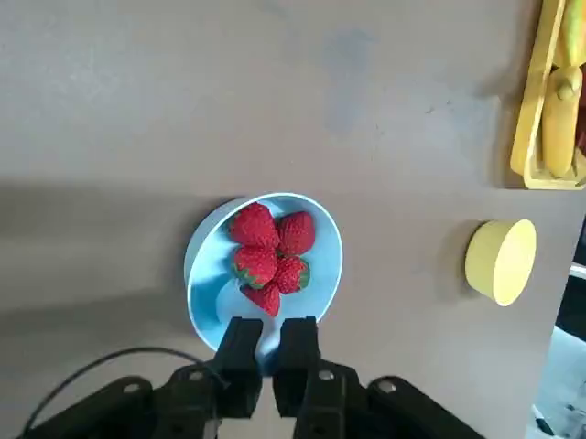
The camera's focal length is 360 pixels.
Q: Could you tell me how far apart pixel 416,408 and pixel 69,422 really are (centimetres)?
A: 8.5 centimetres.
Q: Pixel 276,130 further away than pixel 44,248? Answer yes or no.
A: Yes.
Q: Can you tell how far pixel 69,422 is from the camera (centimetres)?
A: 8.3 centimetres.
Q: how far is it pixel 569,158 to pixel 44,248
[centimetres]
A: 63.7 centimetres.
